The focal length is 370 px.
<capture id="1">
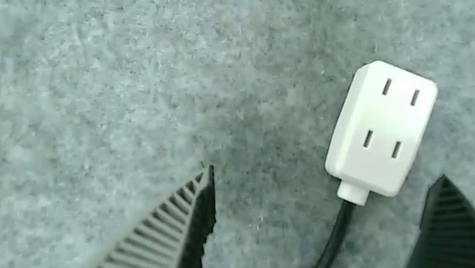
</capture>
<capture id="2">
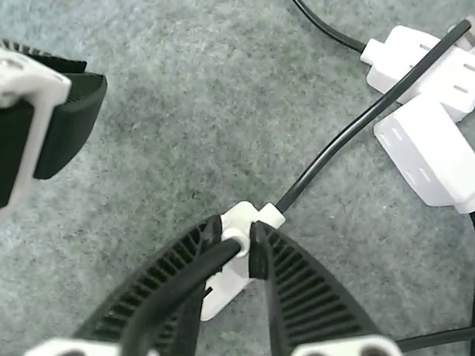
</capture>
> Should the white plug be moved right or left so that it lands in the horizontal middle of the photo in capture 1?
left
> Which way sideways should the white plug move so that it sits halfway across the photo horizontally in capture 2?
left
